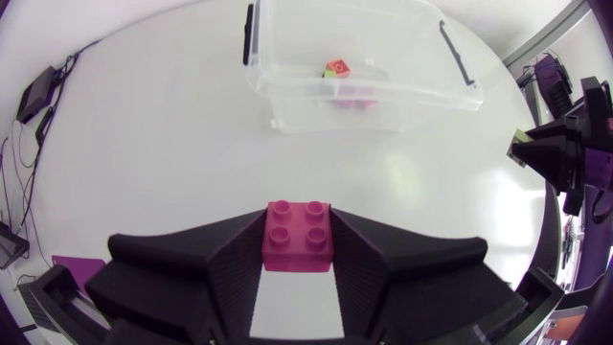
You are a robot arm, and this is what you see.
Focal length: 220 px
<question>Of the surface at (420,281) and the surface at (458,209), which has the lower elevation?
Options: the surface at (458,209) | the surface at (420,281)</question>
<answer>the surface at (458,209)</answer>
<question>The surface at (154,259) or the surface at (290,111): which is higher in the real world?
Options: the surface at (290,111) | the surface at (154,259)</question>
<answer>the surface at (154,259)</answer>
